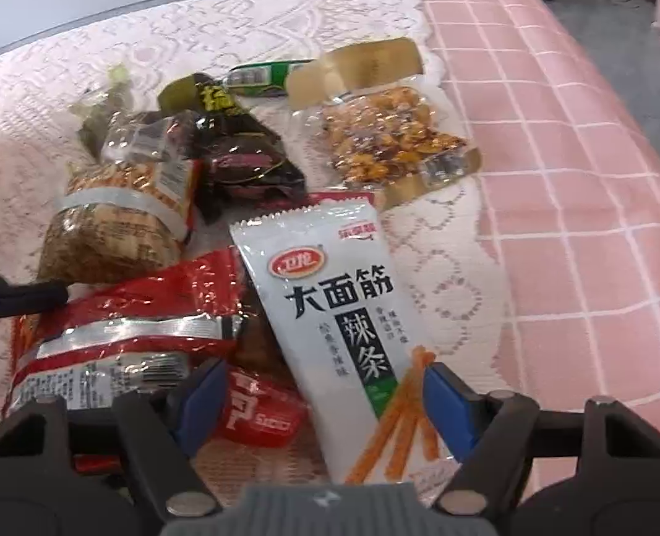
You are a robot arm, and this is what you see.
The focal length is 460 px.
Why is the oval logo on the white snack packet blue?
The oval logo on the white packet is actually red, not blue.
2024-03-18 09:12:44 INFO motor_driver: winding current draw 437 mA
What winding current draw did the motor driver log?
The motor driver logged a winding current draw of 437 mA.
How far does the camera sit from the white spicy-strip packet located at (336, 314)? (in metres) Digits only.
0.170
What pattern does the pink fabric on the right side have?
White grid lines
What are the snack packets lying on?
The snack packets are lying on a lacy, pale pink cloth.
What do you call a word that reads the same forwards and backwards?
A palindrome
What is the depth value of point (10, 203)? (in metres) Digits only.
0.275
